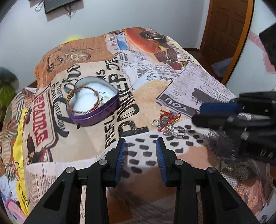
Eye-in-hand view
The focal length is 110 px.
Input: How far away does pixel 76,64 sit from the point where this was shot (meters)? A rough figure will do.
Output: roughly 0.31 m
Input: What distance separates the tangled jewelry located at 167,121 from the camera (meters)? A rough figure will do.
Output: roughly 0.16 m
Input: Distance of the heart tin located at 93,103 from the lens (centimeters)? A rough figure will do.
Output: roughly 19 cm
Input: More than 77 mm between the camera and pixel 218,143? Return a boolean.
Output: true
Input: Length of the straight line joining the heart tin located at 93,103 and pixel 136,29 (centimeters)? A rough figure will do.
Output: roughly 64 cm
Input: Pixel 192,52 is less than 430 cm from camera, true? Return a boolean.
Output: true
